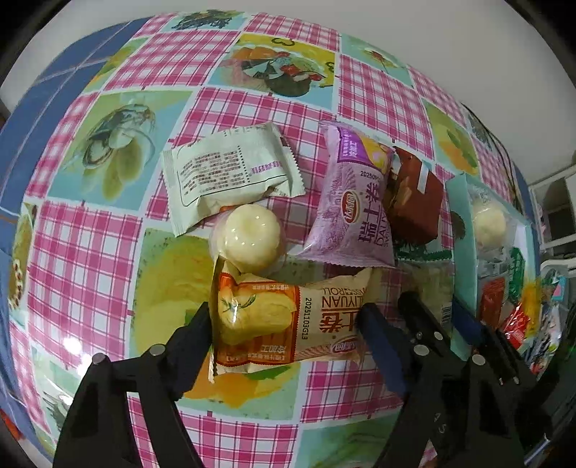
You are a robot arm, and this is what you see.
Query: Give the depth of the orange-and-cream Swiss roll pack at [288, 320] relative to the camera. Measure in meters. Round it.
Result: 0.10 meters
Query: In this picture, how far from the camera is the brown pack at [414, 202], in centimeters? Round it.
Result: 14 centimeters
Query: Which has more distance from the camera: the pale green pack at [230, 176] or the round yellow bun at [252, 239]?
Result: the pale green pack
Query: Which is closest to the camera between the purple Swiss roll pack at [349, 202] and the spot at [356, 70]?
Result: the purple Swiss roll pack at [349, 202]
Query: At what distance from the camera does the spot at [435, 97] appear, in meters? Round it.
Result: 0.22 meters
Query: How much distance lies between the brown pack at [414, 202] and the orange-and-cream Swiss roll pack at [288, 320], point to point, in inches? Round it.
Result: 5 inches
